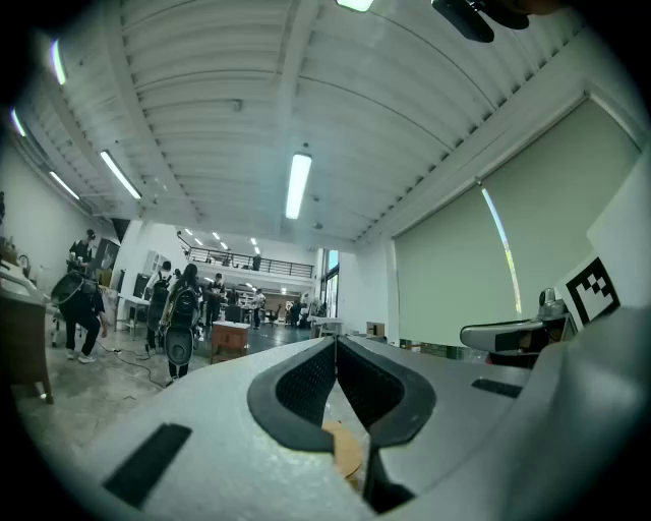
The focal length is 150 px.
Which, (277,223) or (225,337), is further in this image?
(277,223)

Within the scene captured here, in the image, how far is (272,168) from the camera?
5.924 ft

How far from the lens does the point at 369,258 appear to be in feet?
10.399

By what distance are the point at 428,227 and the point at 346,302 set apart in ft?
8.744

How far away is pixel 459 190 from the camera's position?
1.522 metres

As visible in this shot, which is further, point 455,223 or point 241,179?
point 241,179

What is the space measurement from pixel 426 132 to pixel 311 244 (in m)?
2.849

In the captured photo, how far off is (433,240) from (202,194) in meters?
3.846

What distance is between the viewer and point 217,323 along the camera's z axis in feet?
7.180

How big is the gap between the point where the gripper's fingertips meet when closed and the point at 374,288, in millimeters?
2872

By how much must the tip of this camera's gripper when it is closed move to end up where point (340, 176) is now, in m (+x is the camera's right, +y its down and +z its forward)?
(0.114, -1.200, 1.827)

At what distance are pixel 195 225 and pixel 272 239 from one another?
1.838 m

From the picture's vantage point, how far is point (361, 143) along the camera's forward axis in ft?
4.794

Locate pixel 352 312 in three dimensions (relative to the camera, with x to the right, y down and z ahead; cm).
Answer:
(49.9, 121.9, 350.9)

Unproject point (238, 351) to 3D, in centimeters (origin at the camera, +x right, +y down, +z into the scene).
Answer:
(-165.8, 162.3, 229.4)

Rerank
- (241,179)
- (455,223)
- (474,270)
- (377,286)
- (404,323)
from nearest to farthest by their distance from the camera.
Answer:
(474,270), (455,223), (241,179), (404,323), (377,286)

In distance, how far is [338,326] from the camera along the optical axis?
3.389m

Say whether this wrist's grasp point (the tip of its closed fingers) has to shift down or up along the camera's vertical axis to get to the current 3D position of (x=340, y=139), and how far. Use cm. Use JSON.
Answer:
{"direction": "up", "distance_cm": 137.6}

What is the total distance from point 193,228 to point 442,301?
4.937m

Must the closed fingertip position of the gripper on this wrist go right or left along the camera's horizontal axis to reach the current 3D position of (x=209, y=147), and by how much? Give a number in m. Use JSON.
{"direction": "left", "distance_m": 1.526}

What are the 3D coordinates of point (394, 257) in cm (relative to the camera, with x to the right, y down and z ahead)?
(114.2, -5.7, 269.0)

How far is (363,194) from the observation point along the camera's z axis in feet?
7.406

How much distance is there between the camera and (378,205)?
96.49 inches

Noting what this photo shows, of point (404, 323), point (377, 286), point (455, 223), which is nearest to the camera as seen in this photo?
point (455, 223)

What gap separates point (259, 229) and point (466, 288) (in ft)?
12.059

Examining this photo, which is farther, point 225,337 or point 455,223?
point 225,337

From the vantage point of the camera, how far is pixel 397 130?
49.37 inches
